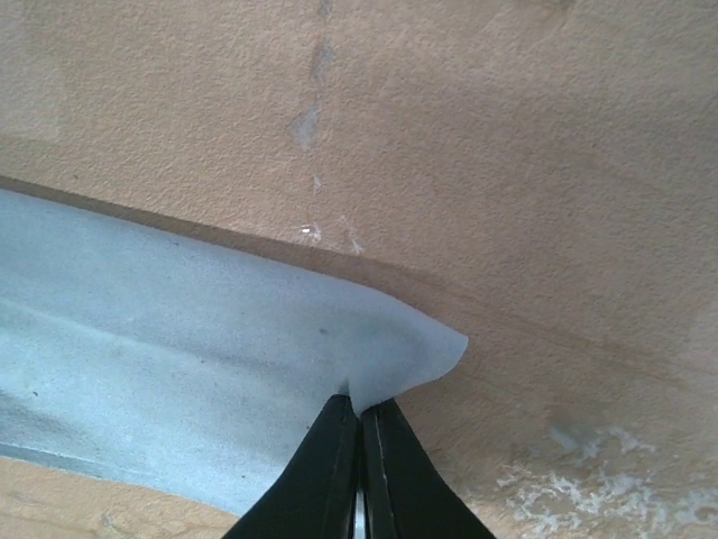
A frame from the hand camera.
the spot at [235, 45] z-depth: 0.08 meters
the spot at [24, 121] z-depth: 0.09 meters
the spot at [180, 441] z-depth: 0.11 meters
